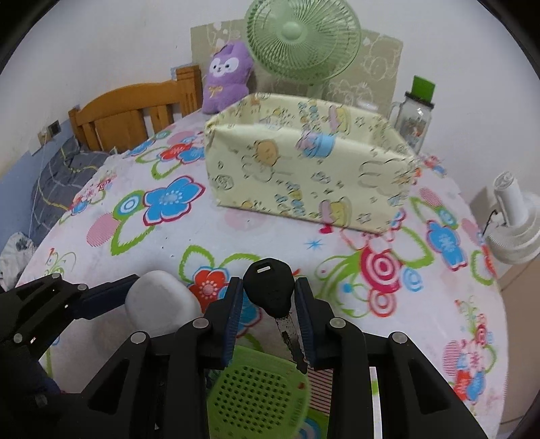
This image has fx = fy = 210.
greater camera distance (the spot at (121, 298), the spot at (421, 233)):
the spot at (421, 233)
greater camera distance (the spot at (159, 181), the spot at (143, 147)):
the spot at (143, 147)
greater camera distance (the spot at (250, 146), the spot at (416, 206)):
the spot at (416, 206)
